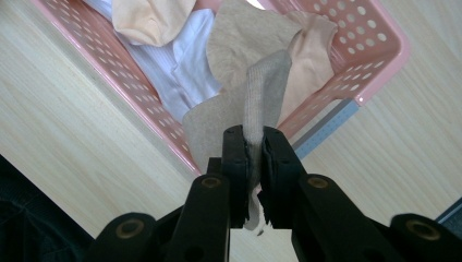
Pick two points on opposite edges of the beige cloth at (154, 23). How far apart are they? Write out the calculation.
Real span: about 6.9 cm
Edge pixels: (113, 23), (183, 23)
Span in the image = 183 - 113 = 70 px
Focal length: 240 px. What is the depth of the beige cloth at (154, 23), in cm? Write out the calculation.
Depth = focal length * real span / span in the image = 240 * 6.9 / 70 = 23.7 cm
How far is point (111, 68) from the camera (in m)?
0.21
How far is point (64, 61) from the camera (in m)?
0.27
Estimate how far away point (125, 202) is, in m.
0.29
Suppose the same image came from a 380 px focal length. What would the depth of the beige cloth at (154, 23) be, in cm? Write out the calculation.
Depth = focal length * real span / span in the image = 380 * 6.9 / 70 = 37.5 cm
